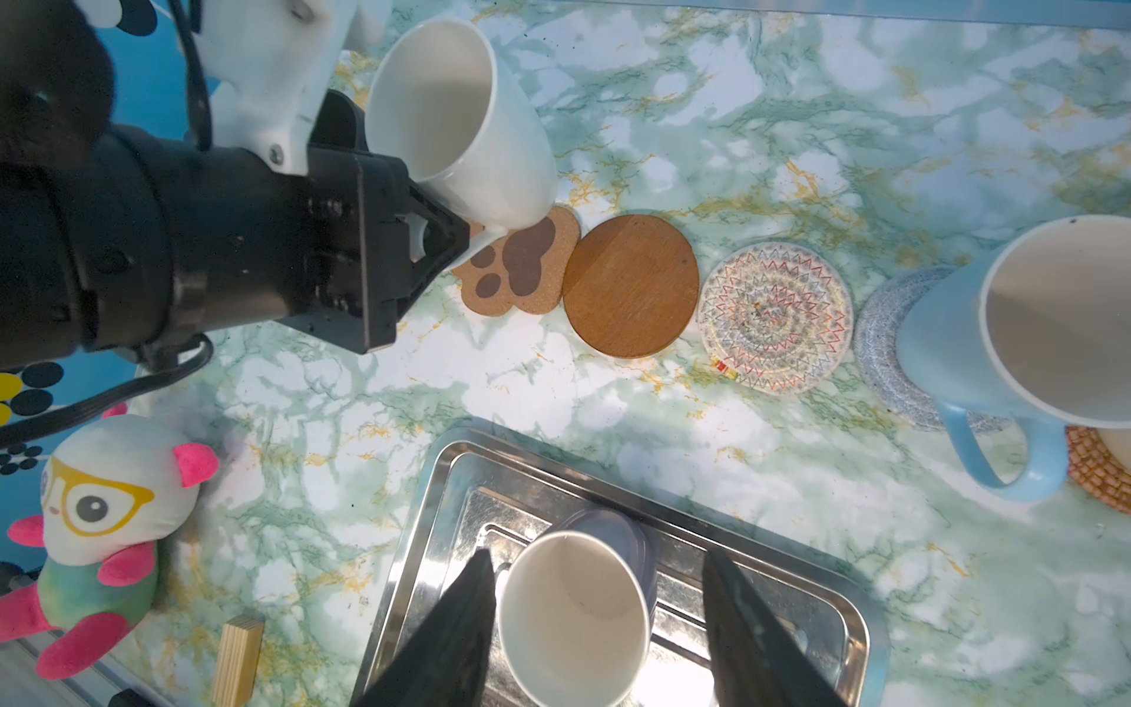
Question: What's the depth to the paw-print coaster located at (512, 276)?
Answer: About 34.6 cm.

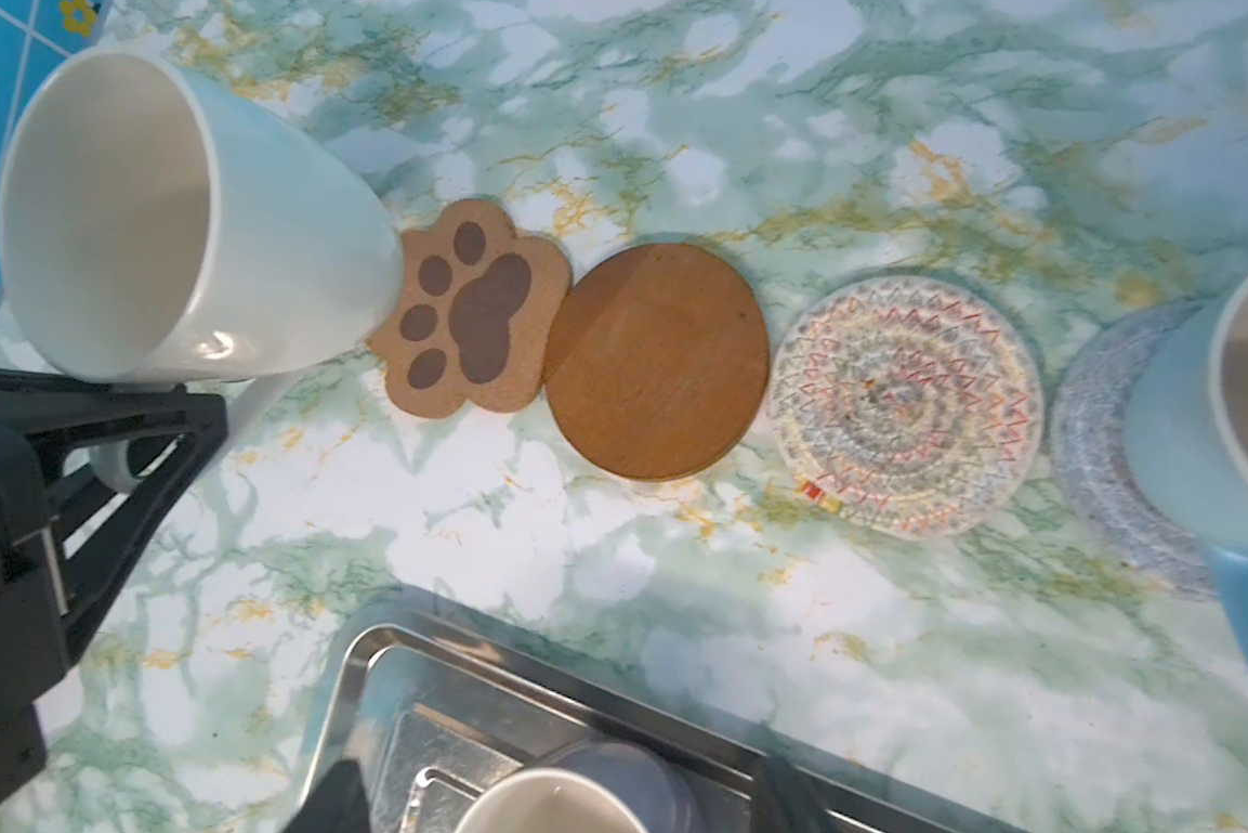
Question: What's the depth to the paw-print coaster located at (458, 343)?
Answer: About 39.3 cm.

